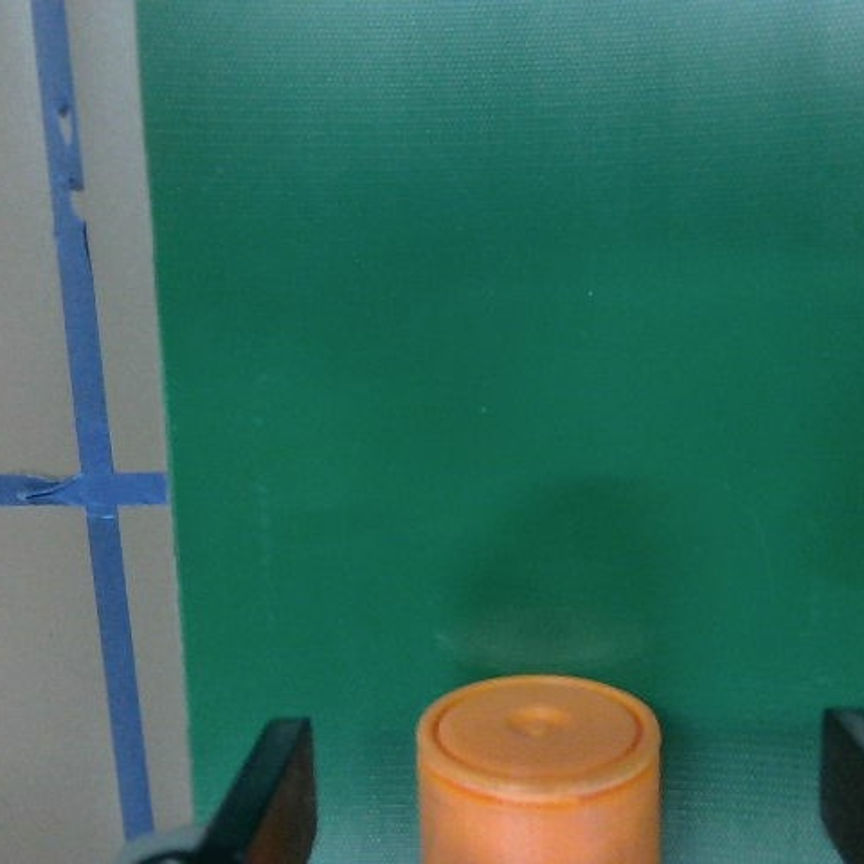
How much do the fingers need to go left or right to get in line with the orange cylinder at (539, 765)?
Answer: Left: 0.5 centimetres
